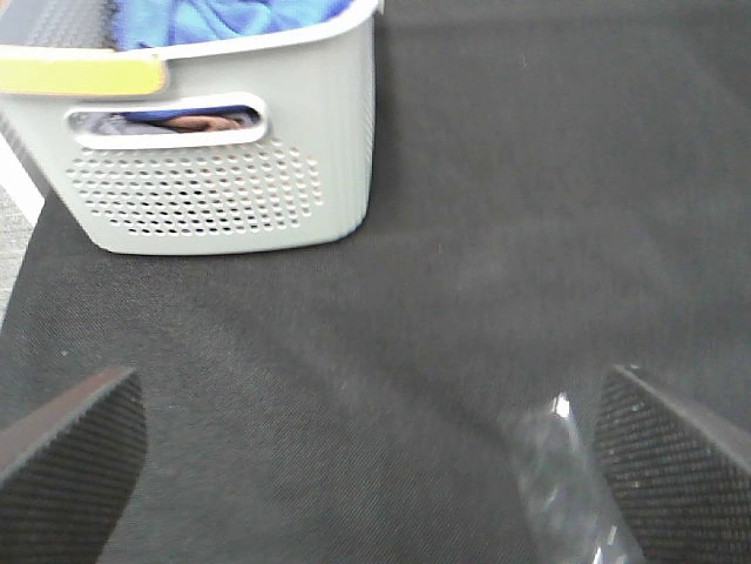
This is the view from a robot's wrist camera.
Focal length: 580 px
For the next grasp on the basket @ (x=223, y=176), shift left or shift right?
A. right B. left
B. left
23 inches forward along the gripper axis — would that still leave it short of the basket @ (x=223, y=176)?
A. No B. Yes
A. No
